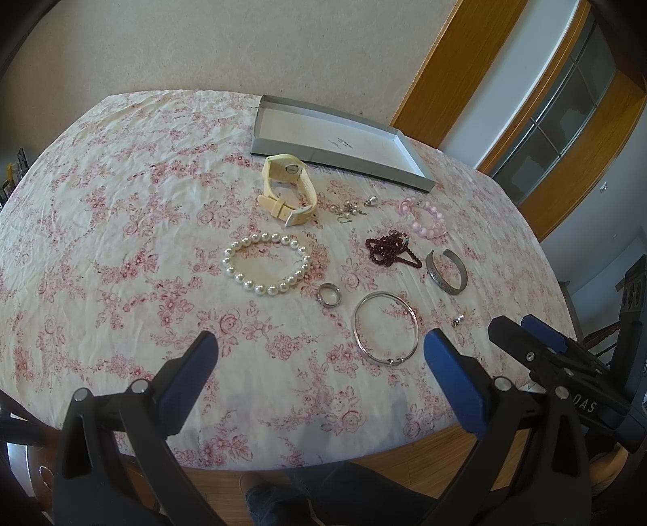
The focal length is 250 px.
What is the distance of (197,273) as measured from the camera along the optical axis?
0.607 ft

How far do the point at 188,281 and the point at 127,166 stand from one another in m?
0.194

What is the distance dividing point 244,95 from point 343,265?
43.1cm

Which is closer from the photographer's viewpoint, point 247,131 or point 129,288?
point 129,288

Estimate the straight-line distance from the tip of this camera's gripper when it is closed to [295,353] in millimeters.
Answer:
60

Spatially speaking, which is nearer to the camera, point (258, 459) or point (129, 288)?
point (258, 459)

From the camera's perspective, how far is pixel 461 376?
7.6 centimetres

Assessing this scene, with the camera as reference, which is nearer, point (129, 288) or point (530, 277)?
point (129, 288)

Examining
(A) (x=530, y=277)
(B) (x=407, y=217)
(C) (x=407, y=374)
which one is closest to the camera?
(C) (x=407, y=374)

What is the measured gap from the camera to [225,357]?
158 millimetres

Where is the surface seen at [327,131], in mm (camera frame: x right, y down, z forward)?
(8, -236, 398)

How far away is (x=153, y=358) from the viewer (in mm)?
136

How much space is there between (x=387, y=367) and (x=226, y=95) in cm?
53.6

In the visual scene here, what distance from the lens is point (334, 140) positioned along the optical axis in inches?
15.27

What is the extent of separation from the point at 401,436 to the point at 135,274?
255 millimetres

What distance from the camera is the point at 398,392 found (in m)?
0.182

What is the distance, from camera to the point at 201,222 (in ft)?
0.698

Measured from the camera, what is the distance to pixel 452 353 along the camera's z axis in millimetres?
87

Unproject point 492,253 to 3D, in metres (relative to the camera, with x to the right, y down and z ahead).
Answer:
(0.300, -0.018, 0.365)

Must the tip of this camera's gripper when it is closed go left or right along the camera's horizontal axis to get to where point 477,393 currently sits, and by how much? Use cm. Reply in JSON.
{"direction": "right", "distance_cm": 5.3}

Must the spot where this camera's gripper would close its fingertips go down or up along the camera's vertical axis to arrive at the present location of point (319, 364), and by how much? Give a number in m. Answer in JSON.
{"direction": "down", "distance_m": 0.041}

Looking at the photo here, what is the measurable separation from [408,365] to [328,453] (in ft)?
0.342

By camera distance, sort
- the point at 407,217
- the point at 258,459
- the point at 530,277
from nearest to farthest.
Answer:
the point at 258,459, the point at 407,217, the point at 530,277

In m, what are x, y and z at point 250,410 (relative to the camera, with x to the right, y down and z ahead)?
(-0.049, 0.099, 0.143)

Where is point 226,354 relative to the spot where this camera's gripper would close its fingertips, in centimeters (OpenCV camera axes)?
(-6.8, 2.9, 2.9)

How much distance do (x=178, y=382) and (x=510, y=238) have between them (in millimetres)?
625

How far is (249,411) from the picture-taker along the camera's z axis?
0.465 feet
